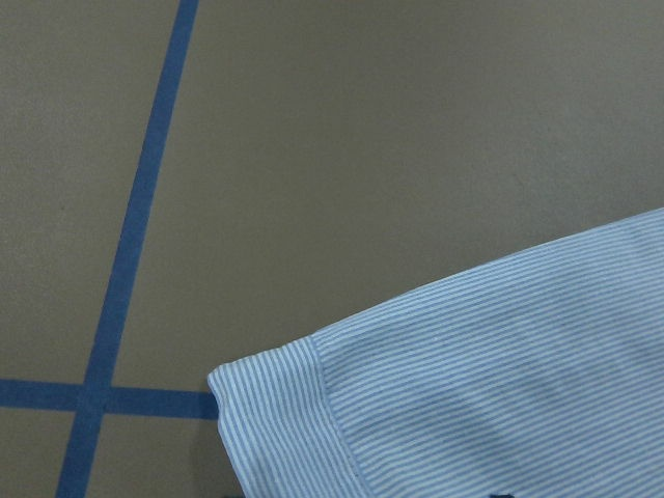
Depth reading at the spot at x=395, y=455?
A: 36 cm
B: 18 cm
-> B
Give me the range from the camera to the spot at x=620, y=415.
A: 20 cm
B: 2 cm
C: 9 cm
D: 4 cm
-> A
Distance from camera: which is greater, the spot at x=368, y=147 or the spot at x=112, y=303?
A: the spot at x=112, y=303
B: the spot at x=368, y=147
-> B
i need the depth for the spot at x=555, y=133
A: 56 cm
B: 26 cm
C: 119 cm
-> B
the depth at the spot at x=51, y=140?
A: 13 cm
B: 22 cm
-> B
Range to the spot at x=231, y=227?
A: 10 cm
B: 22 cm
-> B
